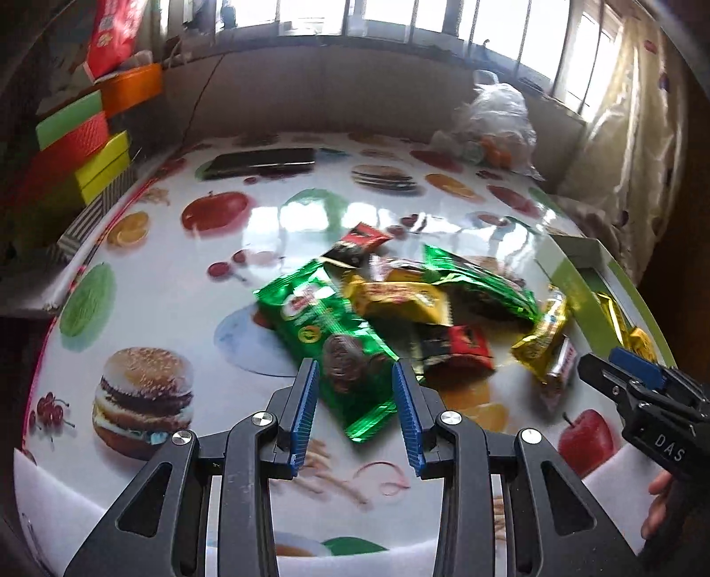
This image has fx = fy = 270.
Query: Please determine how far apart the fruit-print table near (178,302) and the green cookie packet near (329,333) are. Measure in centimeters. Return JSON.
Result: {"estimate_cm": 12.8}
Query: what is distance of the fruit-print table near (178,302) to the camera
Measure in centimeters. Return JSON.
Result: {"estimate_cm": 18.7}
Query: I want to know how far the green cookie packet near (329,333) is from the camera. Measure in centimeters. Return JSON.
Result: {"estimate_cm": 16.9}
